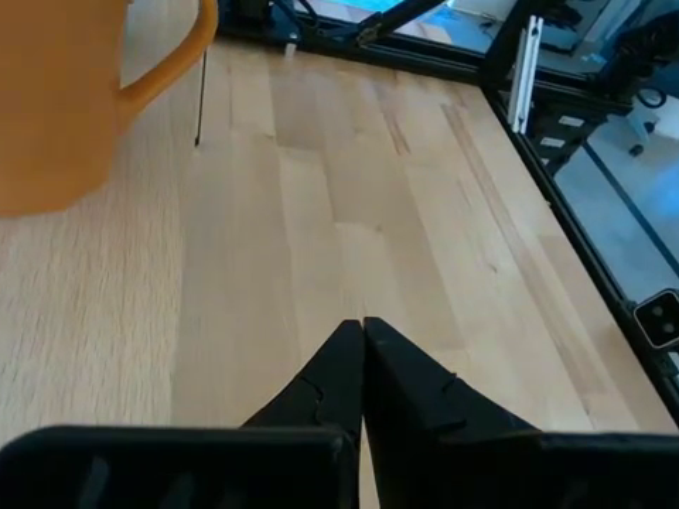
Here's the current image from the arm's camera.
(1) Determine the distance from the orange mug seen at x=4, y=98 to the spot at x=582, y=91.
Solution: 33.3 in.
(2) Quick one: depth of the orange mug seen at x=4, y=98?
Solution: 5.2 in.
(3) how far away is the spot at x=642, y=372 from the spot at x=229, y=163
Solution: 17.2 in.
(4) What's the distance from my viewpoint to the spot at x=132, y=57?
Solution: 9.9 in.
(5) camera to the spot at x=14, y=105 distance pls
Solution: 5.3 in.
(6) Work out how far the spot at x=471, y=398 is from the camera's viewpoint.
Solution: 2.7 in.
